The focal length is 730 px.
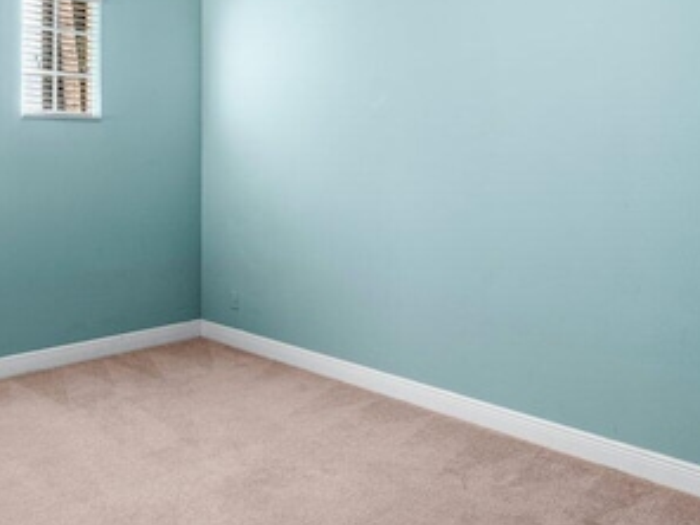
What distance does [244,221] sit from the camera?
4.67m

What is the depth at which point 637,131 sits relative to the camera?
9.92 feet

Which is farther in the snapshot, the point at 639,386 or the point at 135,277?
the point at 135,277

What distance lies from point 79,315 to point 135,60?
64.8 inches

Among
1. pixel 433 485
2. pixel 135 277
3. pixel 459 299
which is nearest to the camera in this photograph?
pixel 433 485

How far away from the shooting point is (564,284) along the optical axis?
3.31 m

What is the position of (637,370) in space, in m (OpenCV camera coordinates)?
(1.11, 0.40, 3.15)

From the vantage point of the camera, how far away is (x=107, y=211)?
4375 millimetres

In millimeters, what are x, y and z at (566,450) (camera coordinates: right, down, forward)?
(887, 771, 3366)

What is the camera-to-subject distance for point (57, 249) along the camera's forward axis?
414cm

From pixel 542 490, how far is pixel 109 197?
9.46ft

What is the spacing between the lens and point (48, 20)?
395 centimetres

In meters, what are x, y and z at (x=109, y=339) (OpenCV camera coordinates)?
(-1.51, 0.48, 4.47)

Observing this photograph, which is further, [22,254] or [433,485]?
[22,254]

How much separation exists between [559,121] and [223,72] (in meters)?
2.35

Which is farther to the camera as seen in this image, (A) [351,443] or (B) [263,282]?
(B) [263,282]

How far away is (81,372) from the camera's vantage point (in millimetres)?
4131

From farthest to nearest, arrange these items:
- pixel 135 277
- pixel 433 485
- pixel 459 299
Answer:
1. pixel 135 277
2. pixel 459 299
3. pixel 433 485

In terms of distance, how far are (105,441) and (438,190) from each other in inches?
77.2

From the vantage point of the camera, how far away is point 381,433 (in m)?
3.48

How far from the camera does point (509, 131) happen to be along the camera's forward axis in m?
3.38

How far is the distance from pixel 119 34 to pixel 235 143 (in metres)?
1.02

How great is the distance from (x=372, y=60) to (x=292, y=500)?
225 centimetres
